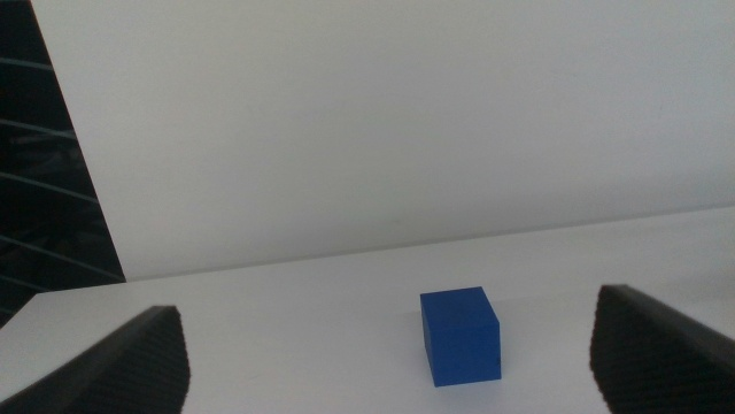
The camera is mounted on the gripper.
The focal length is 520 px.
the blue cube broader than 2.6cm Yes
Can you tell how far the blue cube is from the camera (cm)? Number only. 37.1
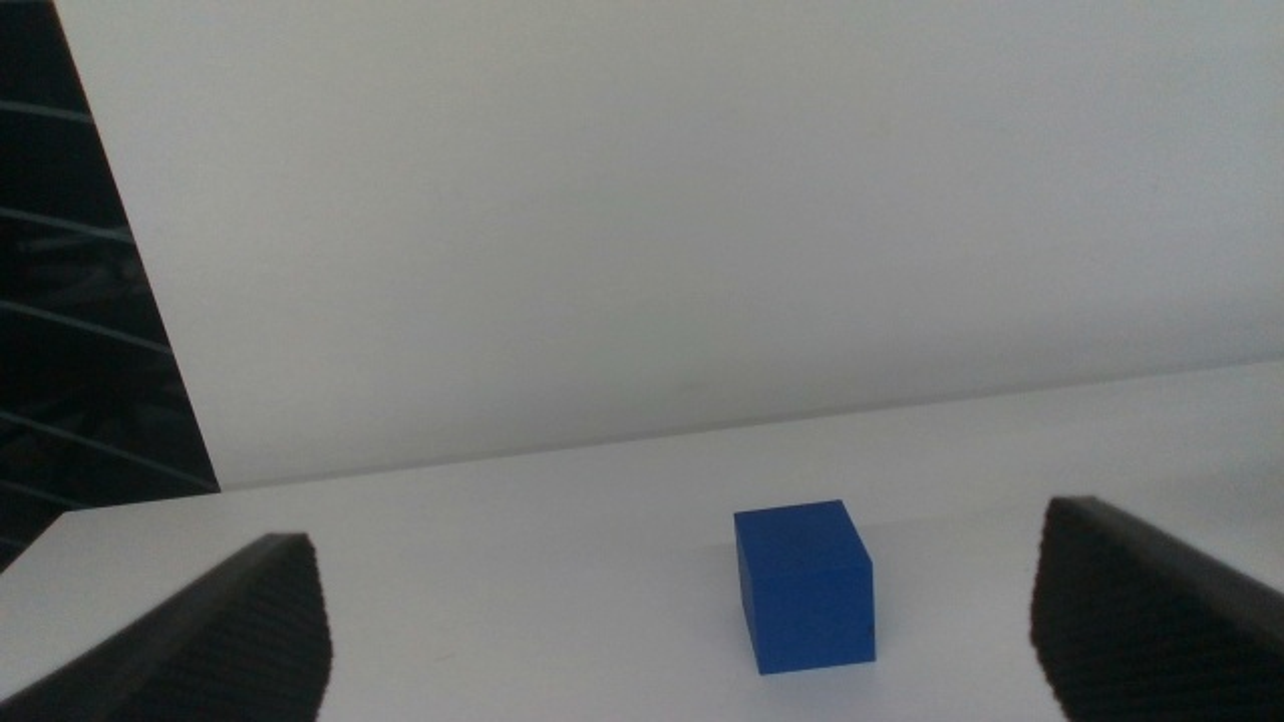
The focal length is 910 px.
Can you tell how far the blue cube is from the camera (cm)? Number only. 37.1
